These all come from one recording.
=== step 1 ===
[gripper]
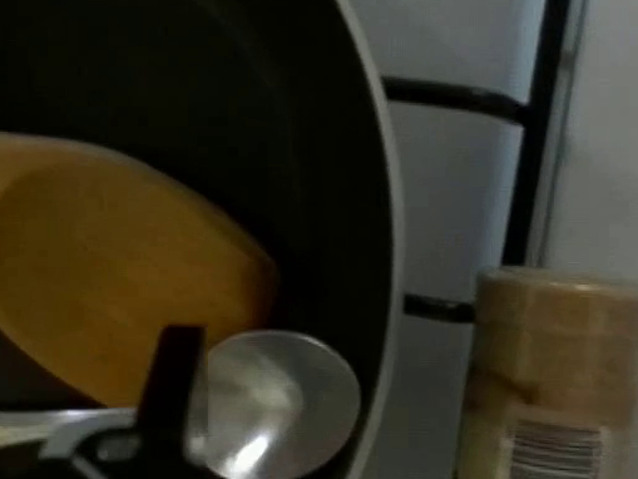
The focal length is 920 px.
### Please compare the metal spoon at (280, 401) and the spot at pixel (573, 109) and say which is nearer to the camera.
the metal spoon at (280, 401)

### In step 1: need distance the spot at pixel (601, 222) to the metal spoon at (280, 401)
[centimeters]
about 11.1 centimetres

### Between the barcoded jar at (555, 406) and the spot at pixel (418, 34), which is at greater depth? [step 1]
the spot at pixel (418, 34)

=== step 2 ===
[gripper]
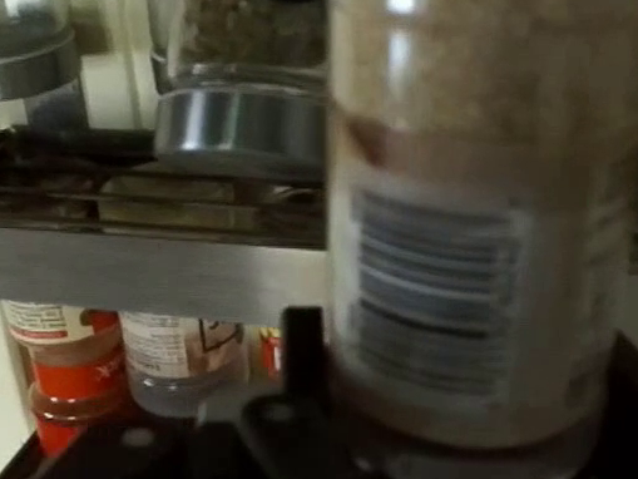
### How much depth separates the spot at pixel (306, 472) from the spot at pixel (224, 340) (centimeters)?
about 21.4 centimetres

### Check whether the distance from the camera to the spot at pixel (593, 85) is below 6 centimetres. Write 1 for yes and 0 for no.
0

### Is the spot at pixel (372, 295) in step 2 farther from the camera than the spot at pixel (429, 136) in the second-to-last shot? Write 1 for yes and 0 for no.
0

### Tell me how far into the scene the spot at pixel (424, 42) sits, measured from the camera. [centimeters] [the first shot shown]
about 30.2 centimetres

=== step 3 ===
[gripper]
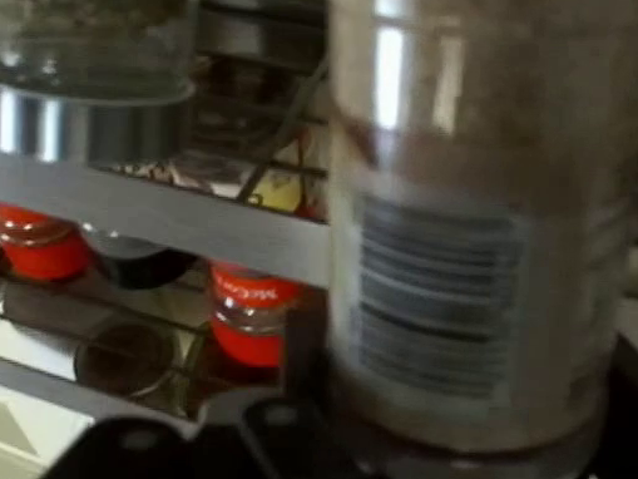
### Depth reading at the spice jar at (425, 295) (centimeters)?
about 11.7 centimetres

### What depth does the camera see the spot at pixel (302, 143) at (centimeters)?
about 24.9 centimetres

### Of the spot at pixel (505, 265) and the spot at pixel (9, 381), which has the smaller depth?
the spot at pixel (505, 265)

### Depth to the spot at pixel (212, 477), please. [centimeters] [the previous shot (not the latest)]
about 11.7 centimetres

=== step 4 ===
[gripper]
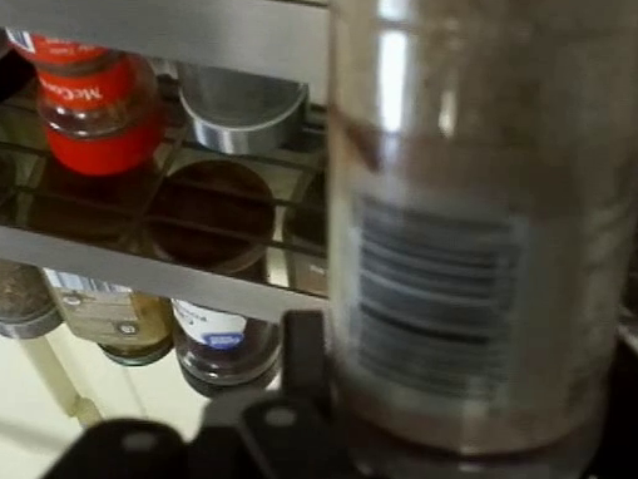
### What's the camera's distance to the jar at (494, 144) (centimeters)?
about 11.1 centimetres

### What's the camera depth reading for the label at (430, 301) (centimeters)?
about 12.2 centimetres

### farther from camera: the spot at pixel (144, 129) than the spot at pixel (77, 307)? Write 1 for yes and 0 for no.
0

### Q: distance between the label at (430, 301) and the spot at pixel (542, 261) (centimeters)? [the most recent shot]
about 1.5 centimetres

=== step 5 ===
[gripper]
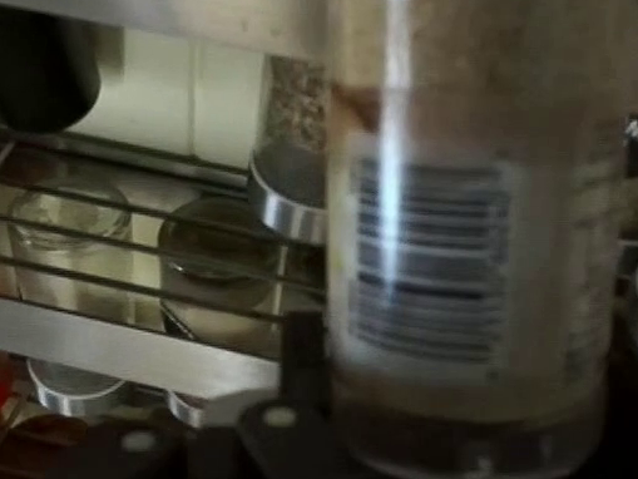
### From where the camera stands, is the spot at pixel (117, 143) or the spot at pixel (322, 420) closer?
the spot at pixel (322, 420)

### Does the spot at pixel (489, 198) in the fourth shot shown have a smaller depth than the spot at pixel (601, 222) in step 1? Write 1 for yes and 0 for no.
1

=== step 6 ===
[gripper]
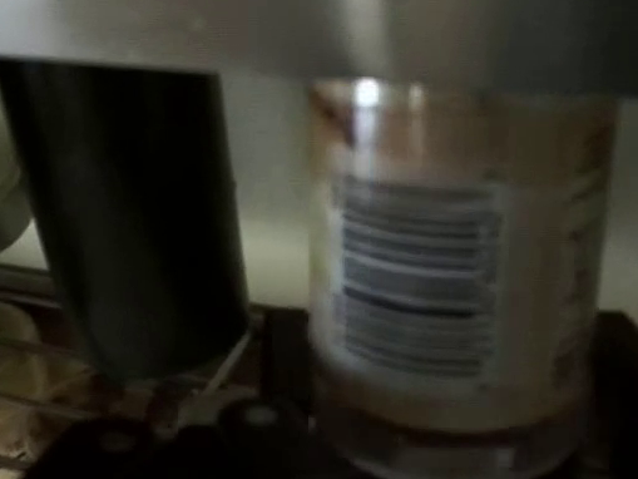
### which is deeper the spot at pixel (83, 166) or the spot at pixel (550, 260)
the spot at pixel (83, 166)

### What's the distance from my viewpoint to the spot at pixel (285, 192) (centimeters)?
about 21.9 centimetres

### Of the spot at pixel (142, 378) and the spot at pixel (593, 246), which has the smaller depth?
the spot at pixel (593, 246)

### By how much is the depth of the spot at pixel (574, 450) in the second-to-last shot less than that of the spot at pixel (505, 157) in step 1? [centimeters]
15.5 centimetres

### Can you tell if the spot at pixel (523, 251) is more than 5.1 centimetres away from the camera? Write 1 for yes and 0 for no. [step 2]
1

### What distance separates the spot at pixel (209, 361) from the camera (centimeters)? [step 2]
about 31.7 centimetres

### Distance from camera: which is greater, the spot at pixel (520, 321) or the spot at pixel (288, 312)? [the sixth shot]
the spot at pixel (288, 312)

